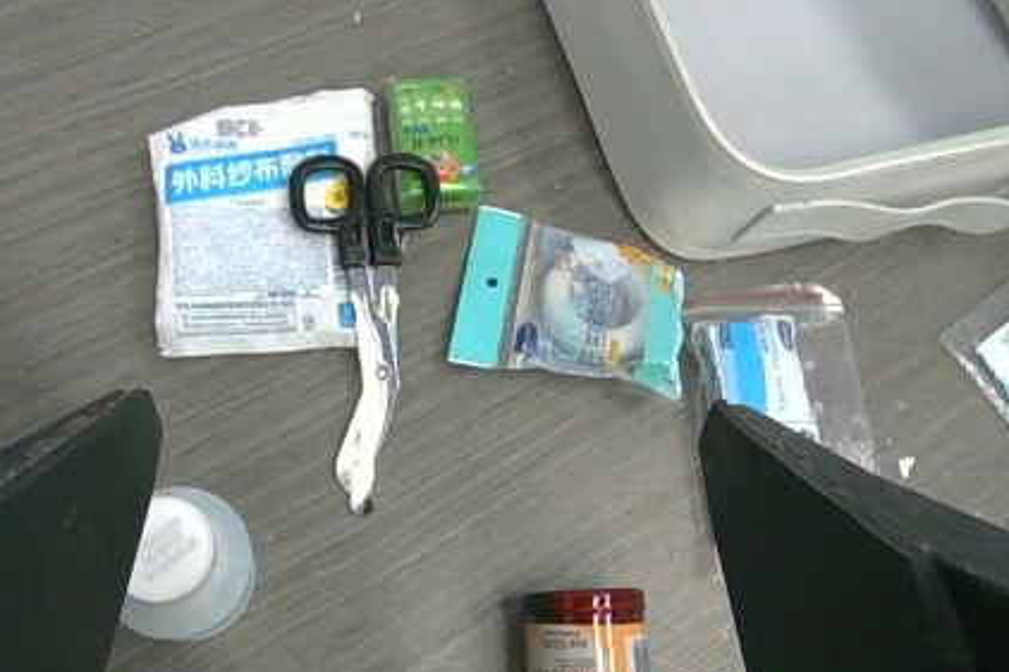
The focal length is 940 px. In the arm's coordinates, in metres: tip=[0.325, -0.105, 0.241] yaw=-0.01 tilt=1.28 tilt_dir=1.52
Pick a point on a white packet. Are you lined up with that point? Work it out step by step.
White packet: pixel (252, 280)
Spot straight below the gripper: (345, 579)
Error right in the image ~ -0.043 m
Error up in the image ~ 0.112 m
Image right, in the arm's axes = (cos(yaw), sin(yaw)) = (cos(-0.01), sin(-0.01)) = (1.000, -0.010)
Image up, in the arm's axes = (-sin(yaw), cos(yaw)) = (0.010, 1.000)
Move = error right * image right + error up * image up = -0.043 * (1.000, -0.010) + 0.112 * (0.010, 1.000) = (-0.042, 0.112) m
Goal = tip + move = (0.325, -0.105) + (-0.042, 0.112) = (0.283, 0.007) m
Distance to move = sqrt((-0.042)**2 + 0.112**2) = 0.120 m
Lined up (within 0.02 m)? 0.120 >= 0.02, so no
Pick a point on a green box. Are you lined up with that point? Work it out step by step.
Green box: pixel (431, 111)
Spot straight below the gripper: (345, 579)
Error right in the image ~ 0.028 m
Error up in the image ~ 0.194 m
Image right, in the arm's axes = (cos(yaw), sin(yaw)) = (cos(-0.01), sin(-0.01)) = (1.000, -0.010)
Image up, in the arm's axes = (-sin(yaw), cos(yaw)) = (0.010, 1.000)
Move = error right * image right + error up * image up = 0.028 * (1.000, -0.010) + 0.194 * (0.010, 1.000) = (0.030, 0.194) m
Goal = tip + move = (0.325, -0.105) + (0.030, 0.194) = (0.355, 0.089) m
Distance to move = sqrt(0.030**2 + 0.194**2) = 0.196 m
Lined up (within 0.02 m)? 0.196 >= 0.02, so no
